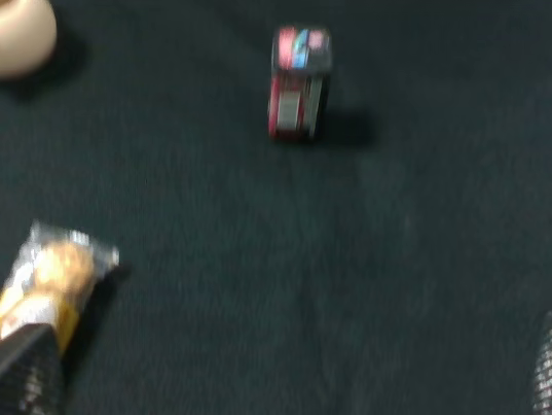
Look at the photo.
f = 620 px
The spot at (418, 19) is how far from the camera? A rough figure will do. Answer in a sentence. In this image, the depth of the spot at (418, 19) is roughly 23 inches.
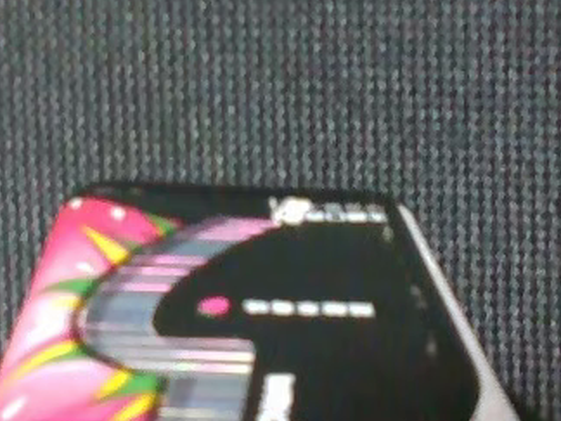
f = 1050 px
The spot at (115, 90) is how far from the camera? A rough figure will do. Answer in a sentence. In this image, the depth of the spot at (115, 90) is roughly 6 inches.
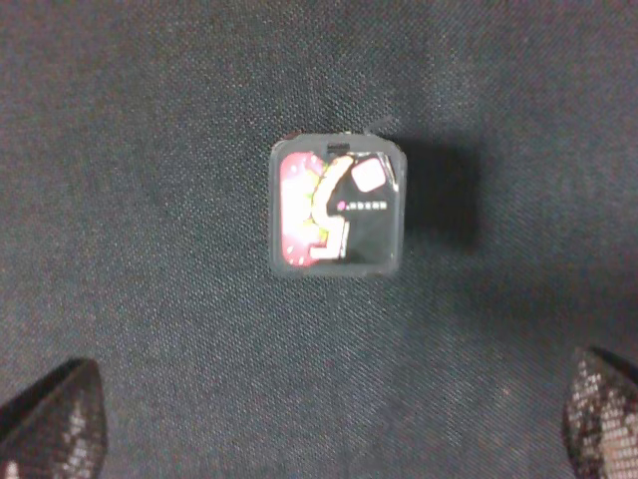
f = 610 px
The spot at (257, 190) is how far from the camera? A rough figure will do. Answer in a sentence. In this image, the depth of the spot at (257, 190) is roughly 10 inches.
